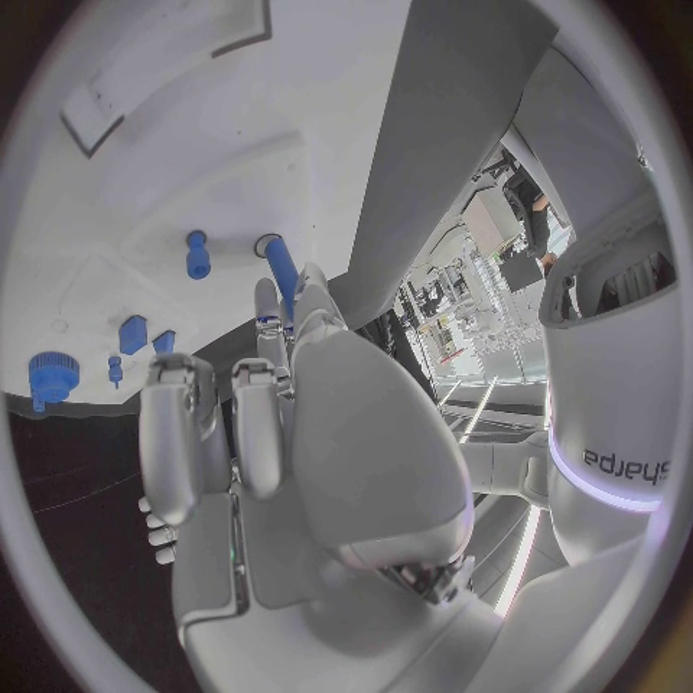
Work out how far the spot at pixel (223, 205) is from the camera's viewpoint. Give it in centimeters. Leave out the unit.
8.6
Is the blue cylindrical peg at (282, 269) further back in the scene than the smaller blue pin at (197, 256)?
Yes.
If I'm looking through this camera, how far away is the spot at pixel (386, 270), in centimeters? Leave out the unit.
32.3
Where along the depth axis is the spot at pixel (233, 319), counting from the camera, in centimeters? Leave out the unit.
20.0
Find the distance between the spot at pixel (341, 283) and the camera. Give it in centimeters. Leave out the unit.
28.1
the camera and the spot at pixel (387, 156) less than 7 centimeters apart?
No.
